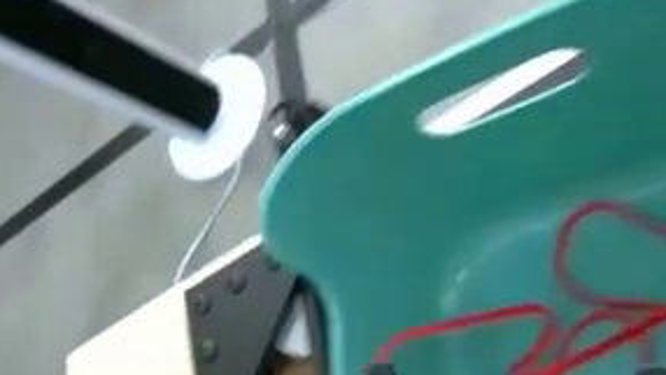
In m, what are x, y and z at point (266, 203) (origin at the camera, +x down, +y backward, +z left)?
(0.005, -0.214, 0.017)

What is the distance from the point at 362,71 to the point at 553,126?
4.453 ft

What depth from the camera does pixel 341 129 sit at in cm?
20.8

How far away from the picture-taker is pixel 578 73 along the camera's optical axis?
0.19m

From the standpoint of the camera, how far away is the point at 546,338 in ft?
0.74

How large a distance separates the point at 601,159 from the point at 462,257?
0.06 m

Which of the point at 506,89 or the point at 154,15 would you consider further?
the point at 154,15

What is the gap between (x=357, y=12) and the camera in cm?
160.6

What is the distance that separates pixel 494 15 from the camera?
136.4 centimetres

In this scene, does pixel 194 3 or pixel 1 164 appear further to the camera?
pixel 1 164

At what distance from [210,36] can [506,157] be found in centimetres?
177.5

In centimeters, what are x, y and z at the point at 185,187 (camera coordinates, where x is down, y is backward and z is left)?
(0.4, -180.6, 32.8)

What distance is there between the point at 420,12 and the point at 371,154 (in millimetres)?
1326

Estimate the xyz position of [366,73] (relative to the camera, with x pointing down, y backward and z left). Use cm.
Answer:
(-22.4, -153.4, -7.3)

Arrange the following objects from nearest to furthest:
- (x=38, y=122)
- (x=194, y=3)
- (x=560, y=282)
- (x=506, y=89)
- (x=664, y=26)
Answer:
1. (x=664, y=26)
2. (x=506, y=89)
3. (x=560, y=282)
4. (x=194, y=3)
5. (x=38, y=122)

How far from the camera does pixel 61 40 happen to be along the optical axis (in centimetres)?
144.9

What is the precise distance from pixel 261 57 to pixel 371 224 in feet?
5.18

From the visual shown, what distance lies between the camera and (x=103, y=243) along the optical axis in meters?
1.96

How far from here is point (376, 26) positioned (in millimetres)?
1557

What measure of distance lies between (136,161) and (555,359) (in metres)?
1.83

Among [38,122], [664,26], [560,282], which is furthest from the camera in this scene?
[38,122]

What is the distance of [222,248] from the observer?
165.8 cm

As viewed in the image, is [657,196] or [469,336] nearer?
[657,196]
